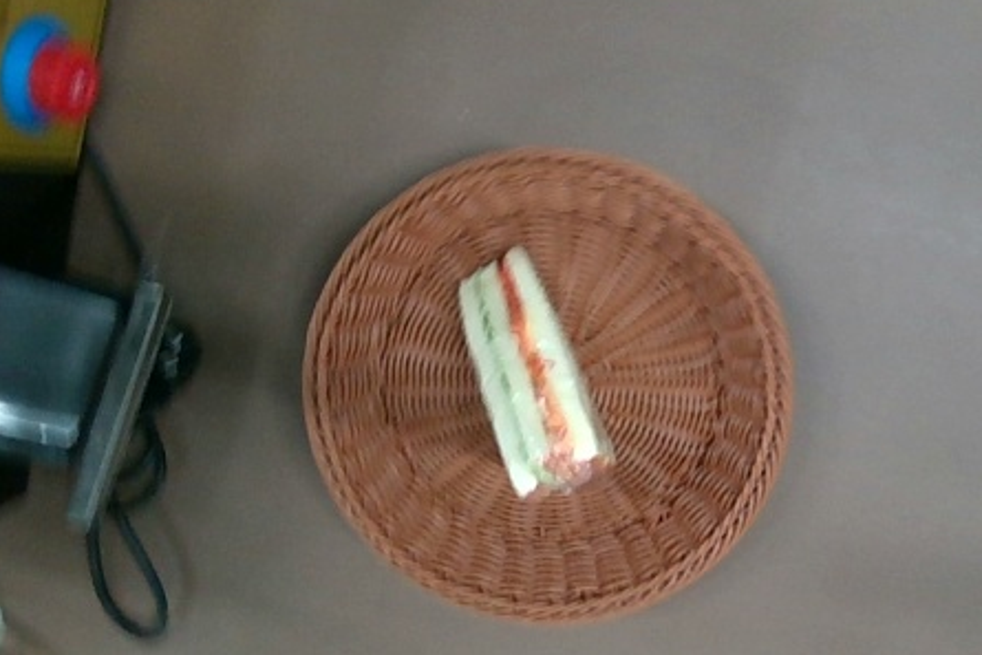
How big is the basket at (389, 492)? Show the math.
Physical span: about 29.4 cm
Edges: (303, 387), (791, 387)
Span in the image = 791 - 303 = 488 px
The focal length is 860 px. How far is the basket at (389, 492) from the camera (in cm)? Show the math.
Depth = focal length * physical span / span in the image = 860 * 29.4 / 488 = 51.8 cm
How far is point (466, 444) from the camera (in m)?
0.564
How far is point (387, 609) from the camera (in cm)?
60.7
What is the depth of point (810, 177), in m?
0.542
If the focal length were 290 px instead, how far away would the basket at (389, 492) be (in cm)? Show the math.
Depth = focal length * physical span / span in the image = 290 * 29.4 / 488 = 17.5 cm
